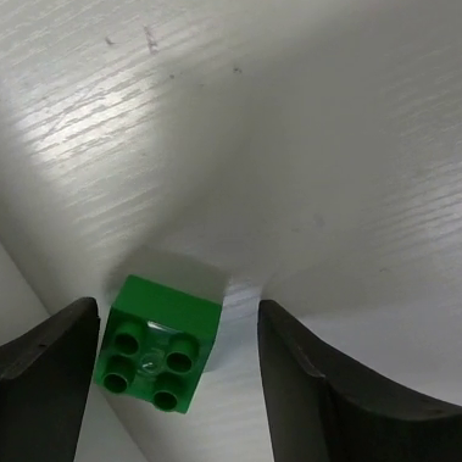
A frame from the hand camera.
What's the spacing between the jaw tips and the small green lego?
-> 1.3cm.
